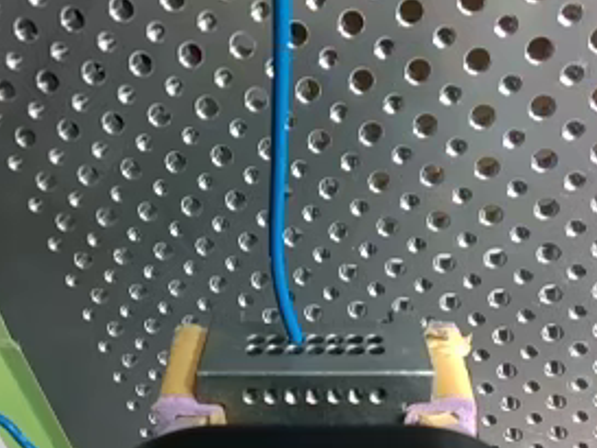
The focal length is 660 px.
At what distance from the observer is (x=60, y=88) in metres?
0.261

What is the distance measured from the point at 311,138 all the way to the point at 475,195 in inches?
2.63

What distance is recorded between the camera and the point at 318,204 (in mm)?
266

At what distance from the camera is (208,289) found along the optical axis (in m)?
0.298

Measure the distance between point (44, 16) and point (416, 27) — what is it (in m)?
0.135

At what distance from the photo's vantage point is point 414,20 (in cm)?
22.6

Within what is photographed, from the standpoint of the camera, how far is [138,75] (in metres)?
0.252

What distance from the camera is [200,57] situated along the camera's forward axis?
0.817ft

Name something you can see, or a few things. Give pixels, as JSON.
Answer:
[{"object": "connector", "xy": [313, 357]}]

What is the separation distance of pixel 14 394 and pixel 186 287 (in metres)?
0.135

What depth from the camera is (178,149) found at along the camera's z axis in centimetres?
26.5

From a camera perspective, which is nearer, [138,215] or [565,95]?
[565,95]

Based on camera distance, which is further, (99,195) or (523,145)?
(99,195)

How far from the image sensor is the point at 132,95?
0.260 m

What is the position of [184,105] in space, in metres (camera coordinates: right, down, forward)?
(-0.043, -0.045, 0.255)

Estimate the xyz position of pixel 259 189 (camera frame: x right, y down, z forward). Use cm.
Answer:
(-1.6, -1.4, 26.7)

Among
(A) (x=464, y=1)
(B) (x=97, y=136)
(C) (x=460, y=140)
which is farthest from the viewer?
(B) (x=97, y=136)

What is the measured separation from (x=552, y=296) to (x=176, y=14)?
7.26 inches
